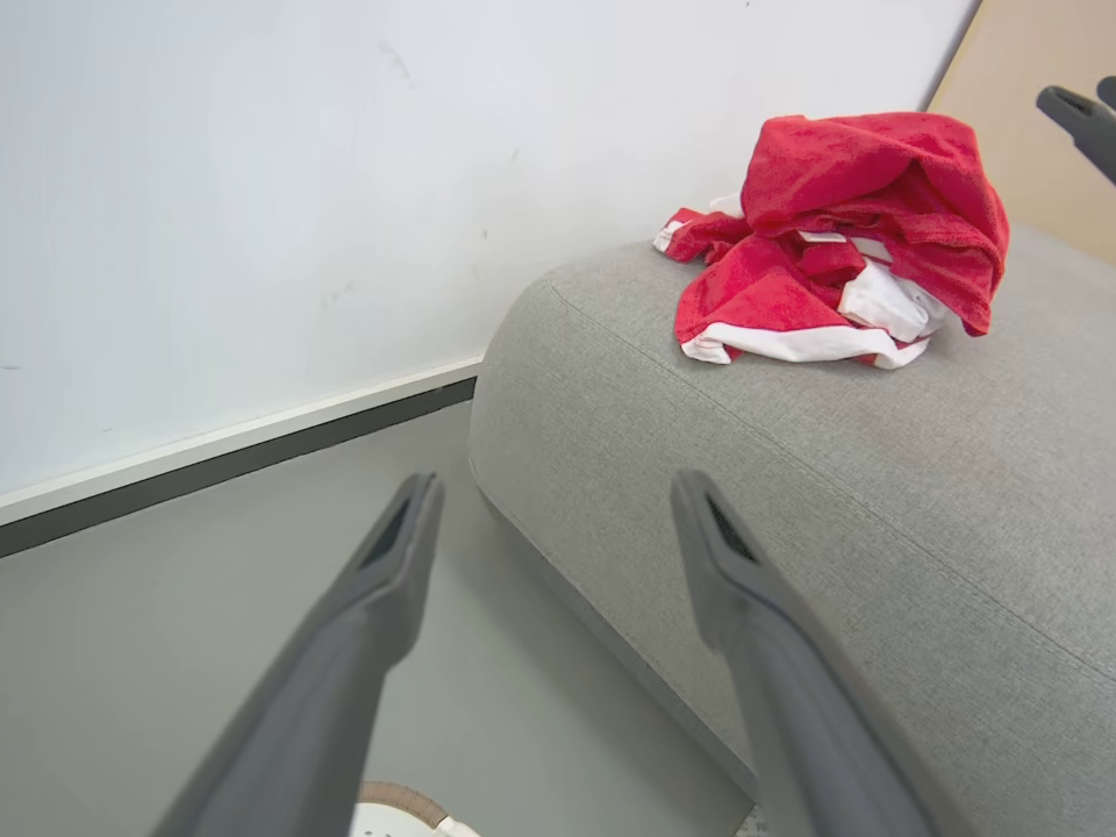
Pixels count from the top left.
Roughly how long would you say the garment is (mm)? Leave out the unit.
Answer: 252
Any idea how wide the garment is (mm)? Leave out the unit.
Answer: 163
Find the depth of the garment. Measure in mm. Leave out the unit.
Answer: 391
